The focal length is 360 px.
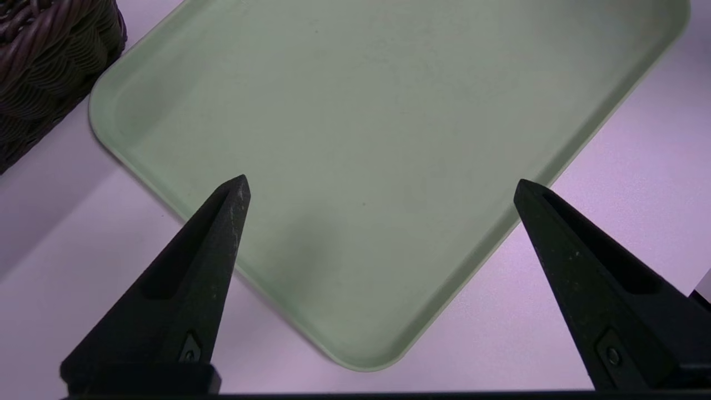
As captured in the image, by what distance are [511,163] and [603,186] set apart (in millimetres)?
75

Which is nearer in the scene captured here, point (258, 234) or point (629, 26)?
point (258, 234)

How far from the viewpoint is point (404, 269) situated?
249 mm

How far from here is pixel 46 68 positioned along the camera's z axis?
0.180 meters

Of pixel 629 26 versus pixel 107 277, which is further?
pixel 629 26

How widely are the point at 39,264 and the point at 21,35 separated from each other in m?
0.158

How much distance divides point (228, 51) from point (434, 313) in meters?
0.232

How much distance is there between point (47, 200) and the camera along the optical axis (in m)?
0.238

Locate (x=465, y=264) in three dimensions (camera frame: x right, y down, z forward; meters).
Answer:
(0.078, 0.043, 0.252)

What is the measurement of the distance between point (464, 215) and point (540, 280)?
73 mm

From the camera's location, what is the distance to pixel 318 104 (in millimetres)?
254

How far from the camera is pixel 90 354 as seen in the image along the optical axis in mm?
62

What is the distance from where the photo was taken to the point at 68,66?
19.5 cm

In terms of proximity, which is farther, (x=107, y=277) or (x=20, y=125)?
(x=107, y=277)

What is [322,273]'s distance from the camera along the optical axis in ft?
0.804

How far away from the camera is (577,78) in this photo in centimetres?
27.0

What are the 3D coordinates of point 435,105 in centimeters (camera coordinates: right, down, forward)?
(5.9, -7.0, 26.0)
